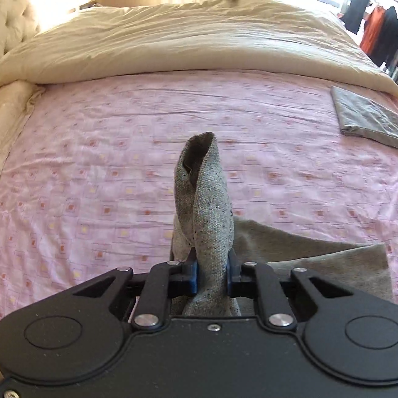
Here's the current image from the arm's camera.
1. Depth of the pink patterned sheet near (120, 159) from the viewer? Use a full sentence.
Along the camera's viewing axis, the pink patterned sheet near (120, 159) is 45.9 centimetres out.
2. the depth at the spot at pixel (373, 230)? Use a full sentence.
The distance from the camera to the spot at pixel (373, 230) comes out to 36.4 centimetres.
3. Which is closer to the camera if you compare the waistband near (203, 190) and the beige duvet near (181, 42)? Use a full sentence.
Of the two, the waistband near (203, 190) and the beige duvet near (181, 42), the one nearest the camera is the waistband.
